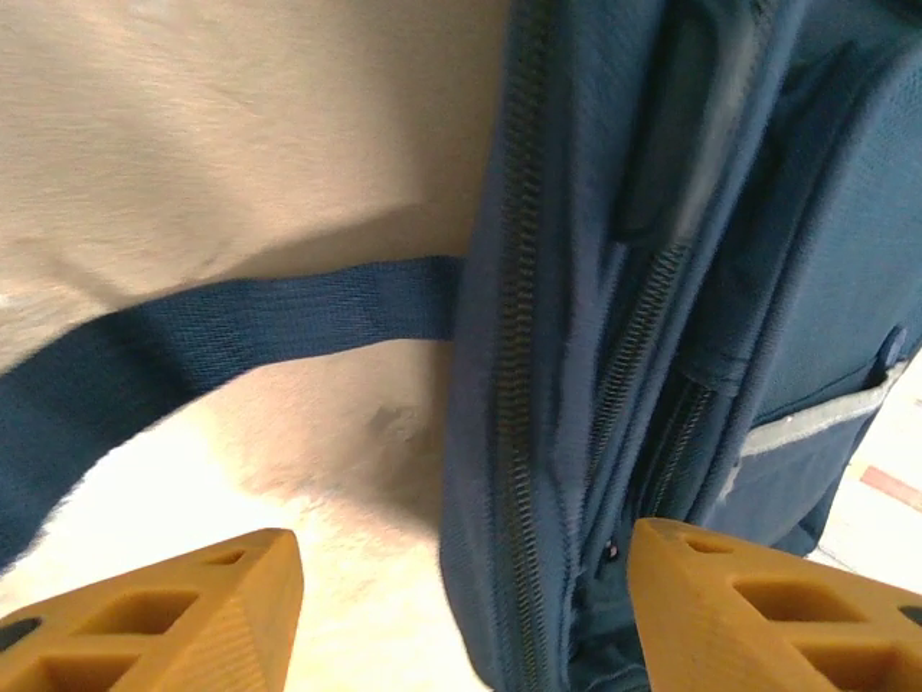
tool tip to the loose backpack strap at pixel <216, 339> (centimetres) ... 7.6
